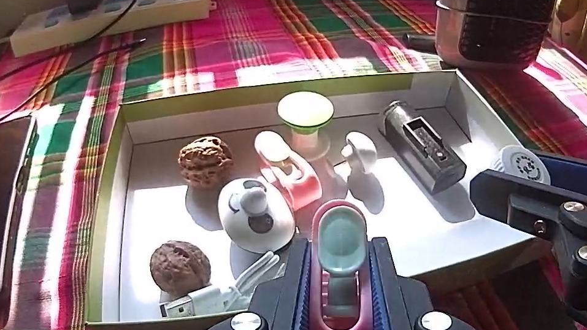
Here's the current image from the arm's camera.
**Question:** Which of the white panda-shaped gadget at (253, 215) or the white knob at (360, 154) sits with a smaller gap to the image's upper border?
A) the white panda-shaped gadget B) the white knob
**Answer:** B)

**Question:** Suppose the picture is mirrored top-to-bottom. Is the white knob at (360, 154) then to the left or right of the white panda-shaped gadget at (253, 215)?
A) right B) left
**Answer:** A)

